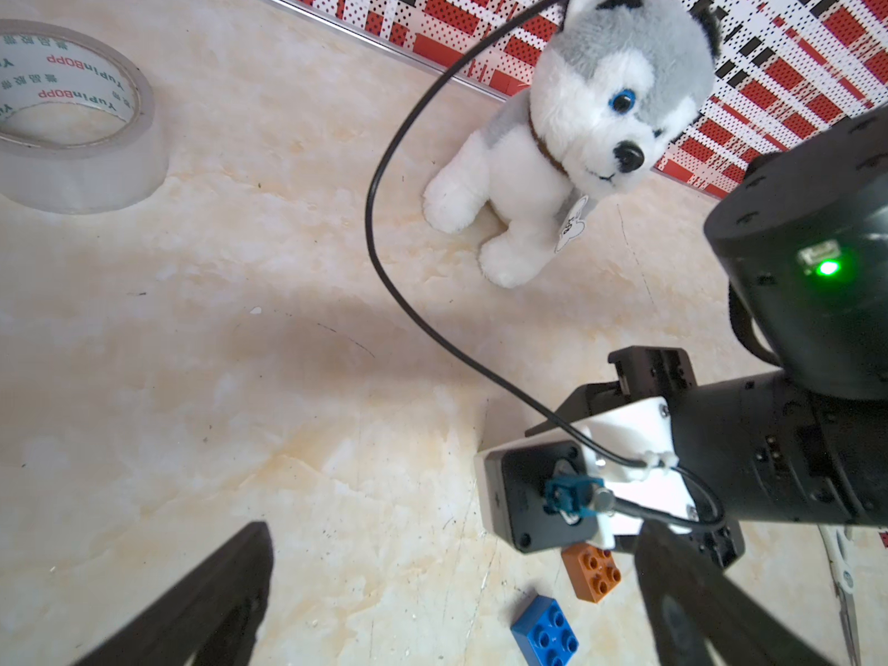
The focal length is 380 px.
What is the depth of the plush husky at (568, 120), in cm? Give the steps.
Real size ≈ 9.9 cm
Endpoints: (527, 89), (643, 178)
Size in pixels = √((643 − 527)² + (178 − 89)²) = 146 px
Distance from the camera = focal length × real size ÷ size in pixels = 380 × 9.9 ÷ 146 = 25.8 cm
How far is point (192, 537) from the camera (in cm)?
20.4
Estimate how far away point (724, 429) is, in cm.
15.5
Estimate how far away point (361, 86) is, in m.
0.388
